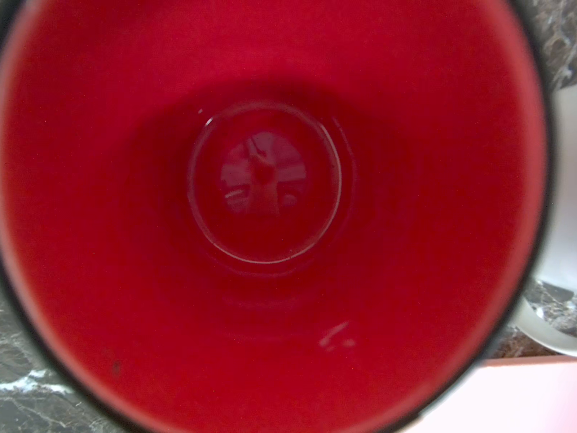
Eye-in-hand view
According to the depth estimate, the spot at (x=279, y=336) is 0.070 metres from the camera.
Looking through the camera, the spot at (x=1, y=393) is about 0.146 metres away.
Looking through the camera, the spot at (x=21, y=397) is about 0.148 metres away.
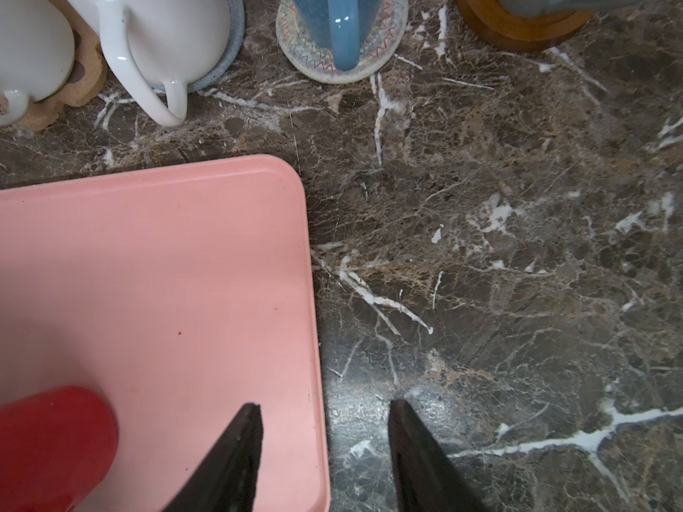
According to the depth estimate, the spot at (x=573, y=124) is 0.223 metres from the camera.
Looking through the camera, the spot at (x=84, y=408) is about 0.207 metres away.
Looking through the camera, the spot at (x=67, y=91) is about 0.233 metres away.
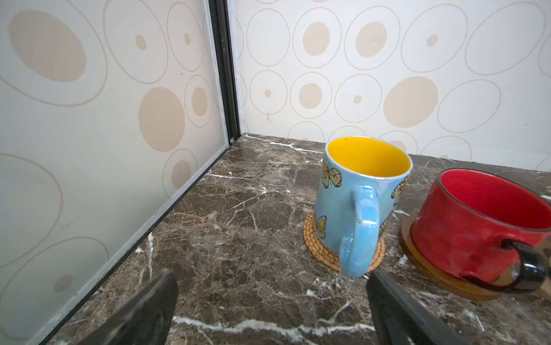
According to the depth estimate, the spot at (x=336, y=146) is 0.227 metres from the camera.
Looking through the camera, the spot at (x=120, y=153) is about 0.280 metres away.
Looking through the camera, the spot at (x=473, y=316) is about 0.194 metres away.
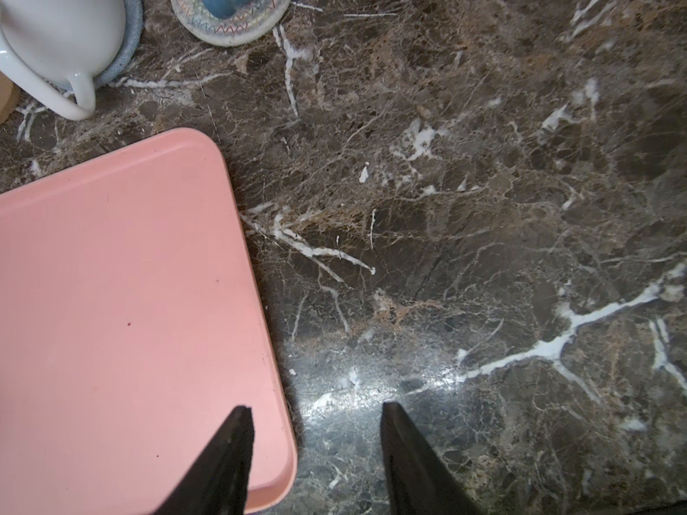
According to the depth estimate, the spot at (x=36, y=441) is 0.217 metres from the camera.
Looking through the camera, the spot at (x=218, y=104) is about 0.221 metres away.
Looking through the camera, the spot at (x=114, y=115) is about 0.224 metres away.
